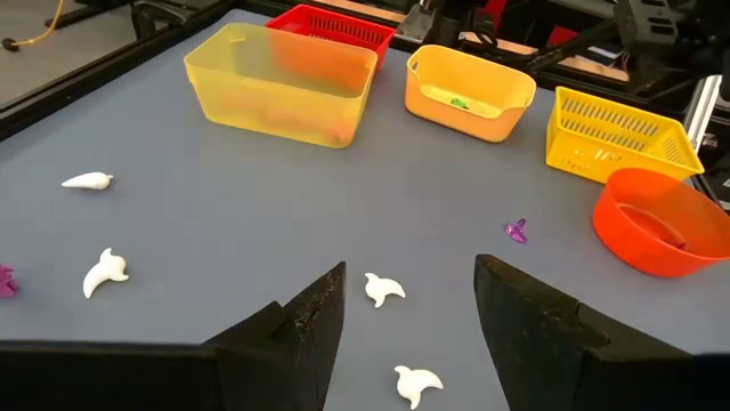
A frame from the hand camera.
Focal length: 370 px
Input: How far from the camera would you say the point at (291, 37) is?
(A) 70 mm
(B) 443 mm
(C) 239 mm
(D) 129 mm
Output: B
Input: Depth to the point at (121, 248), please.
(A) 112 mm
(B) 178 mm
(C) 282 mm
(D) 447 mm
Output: C
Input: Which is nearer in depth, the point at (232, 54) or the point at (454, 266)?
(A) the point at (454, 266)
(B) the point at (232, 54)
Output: A
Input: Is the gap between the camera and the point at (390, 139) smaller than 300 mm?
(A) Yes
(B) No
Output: B
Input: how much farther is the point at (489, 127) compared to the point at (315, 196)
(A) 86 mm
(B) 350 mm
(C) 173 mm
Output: A
